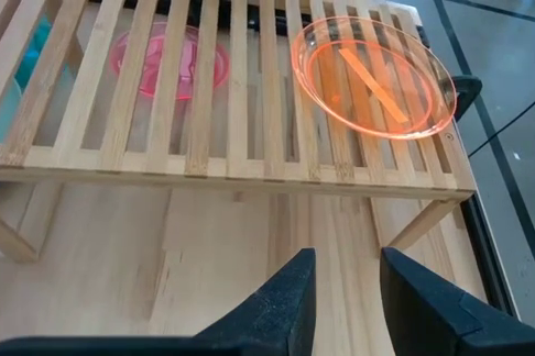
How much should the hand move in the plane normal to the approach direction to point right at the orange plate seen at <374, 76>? right 4.3 cm; up 4.7 cm
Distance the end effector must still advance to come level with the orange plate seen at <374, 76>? 25.5 cm
